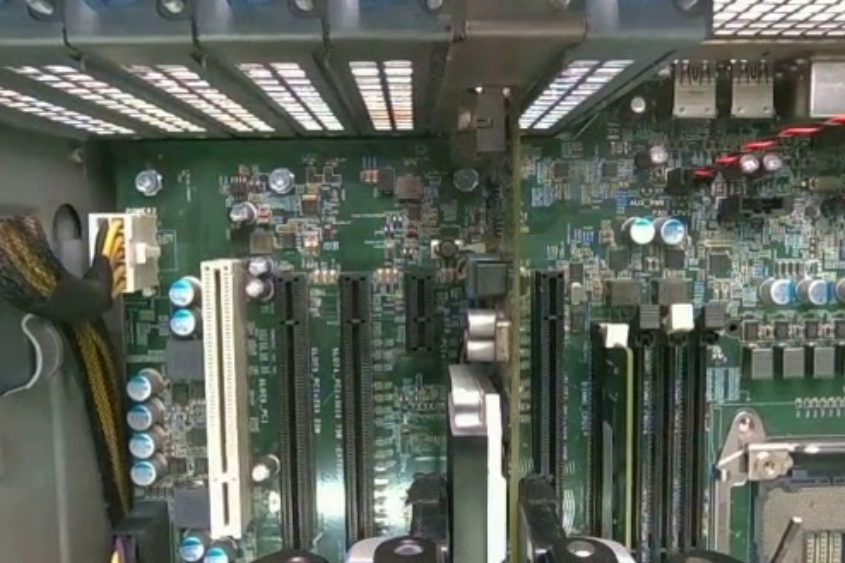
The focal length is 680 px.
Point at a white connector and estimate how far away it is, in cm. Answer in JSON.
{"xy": [224, 387], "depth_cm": 20.6}
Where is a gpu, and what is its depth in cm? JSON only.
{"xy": [479, 445], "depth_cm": 14.9}
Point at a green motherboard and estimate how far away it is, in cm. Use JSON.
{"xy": [378, 214], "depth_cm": 21.6}
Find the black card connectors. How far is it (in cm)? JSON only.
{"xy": [356, 387], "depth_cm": 21.8}
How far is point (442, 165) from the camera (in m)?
0.216
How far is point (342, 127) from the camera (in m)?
0.195
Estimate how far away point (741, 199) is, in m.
0.209
